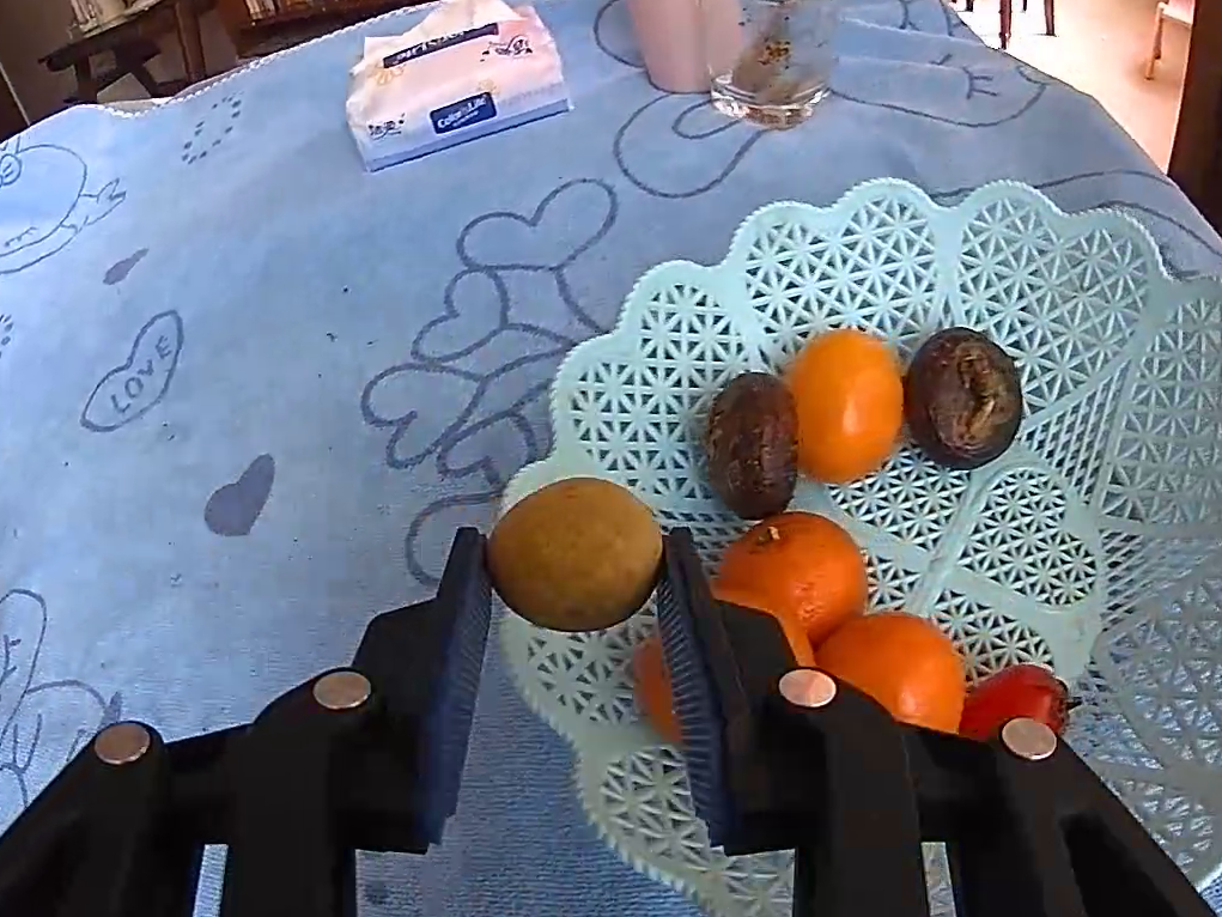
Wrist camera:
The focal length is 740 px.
**gripper aperture needed for the small brown fruit at (573, 554) in centimetres? Leave out the unit.**
2.8

**which is nearer, the basket at (1173, 351) or the small brown fruit at (573, 554)**
small brown fruit

